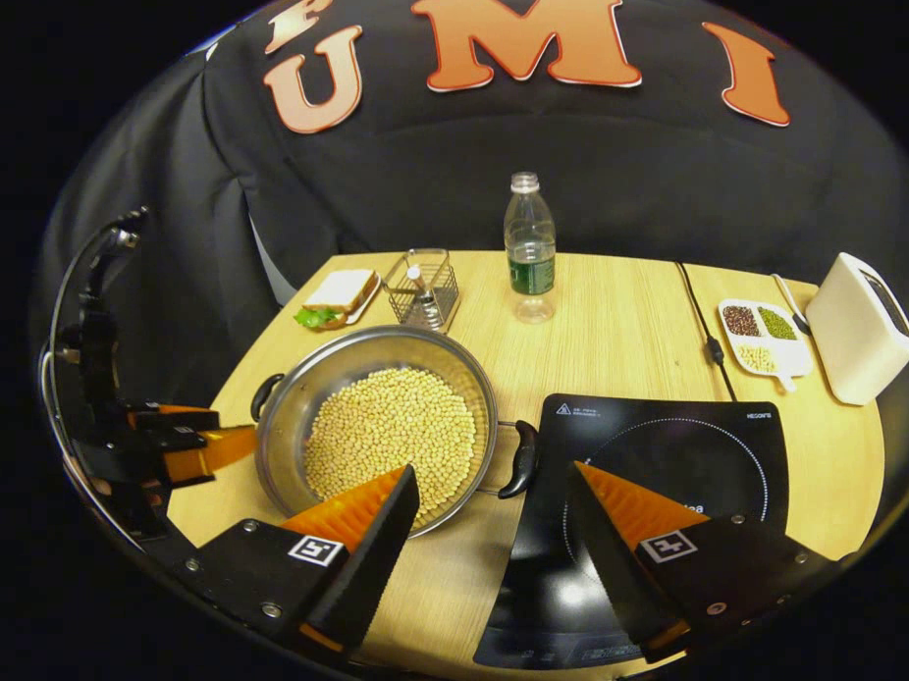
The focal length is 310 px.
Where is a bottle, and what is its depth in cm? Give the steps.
Location: (530, 247)
Endpoints: (506, 247), (555, 247)
Apparent size = 555 - 506 = 49 px
Real size ~ 5.8 cm
Depth = focal length * real size / apparent size = 310 * 5.8 / 49 = 36.7 cm
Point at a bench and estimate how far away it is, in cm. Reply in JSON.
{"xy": [614, 338], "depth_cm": 40.3}
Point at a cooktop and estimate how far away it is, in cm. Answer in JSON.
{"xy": [664, 465], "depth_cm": 24.5}
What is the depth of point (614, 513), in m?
0.092
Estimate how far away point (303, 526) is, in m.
0.077
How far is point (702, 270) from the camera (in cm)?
46.3
